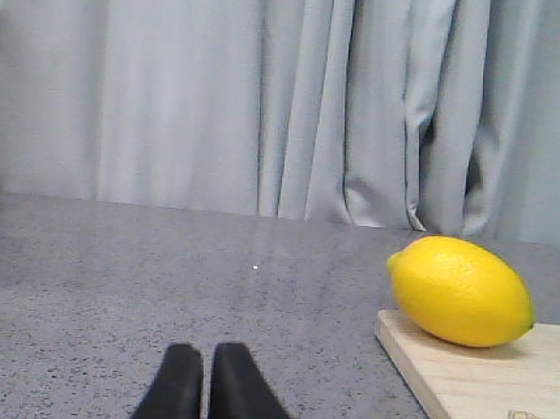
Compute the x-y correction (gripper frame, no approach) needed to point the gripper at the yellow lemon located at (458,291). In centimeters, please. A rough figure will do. right 15, then down 11
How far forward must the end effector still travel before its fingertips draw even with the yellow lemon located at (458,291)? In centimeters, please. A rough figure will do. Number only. 25
